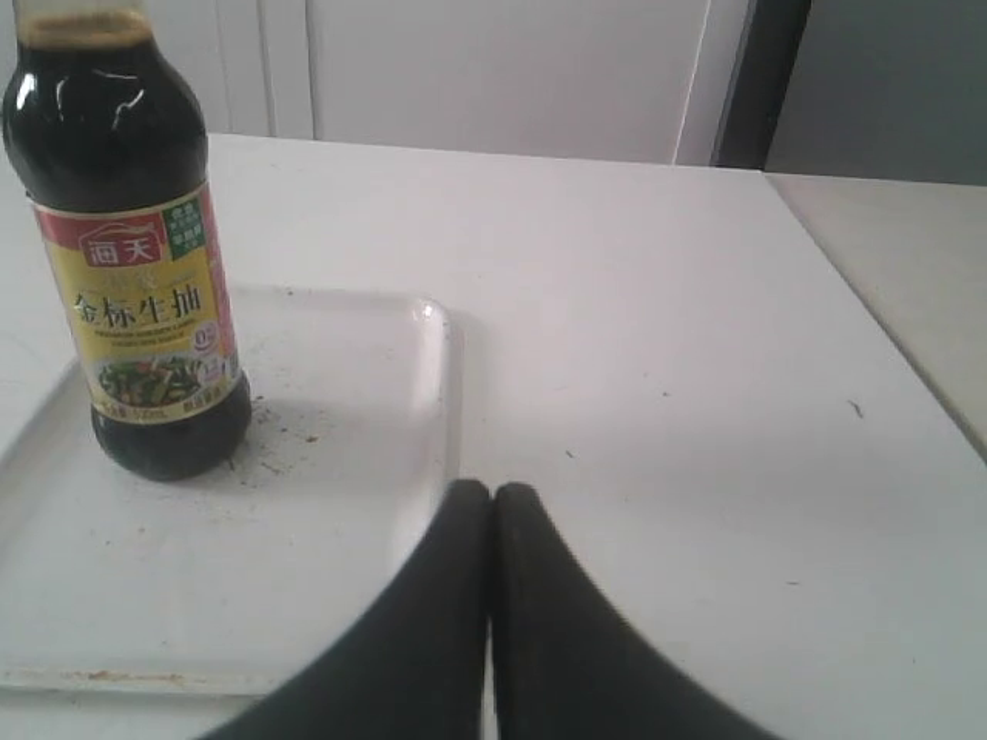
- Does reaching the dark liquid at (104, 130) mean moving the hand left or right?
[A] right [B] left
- [B] left
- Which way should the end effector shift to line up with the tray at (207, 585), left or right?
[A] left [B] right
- [A] left
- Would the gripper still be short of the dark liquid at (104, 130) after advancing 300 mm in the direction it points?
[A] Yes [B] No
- [B] No
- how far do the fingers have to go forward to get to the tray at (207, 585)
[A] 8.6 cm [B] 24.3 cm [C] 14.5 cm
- [C] 14.5 cm
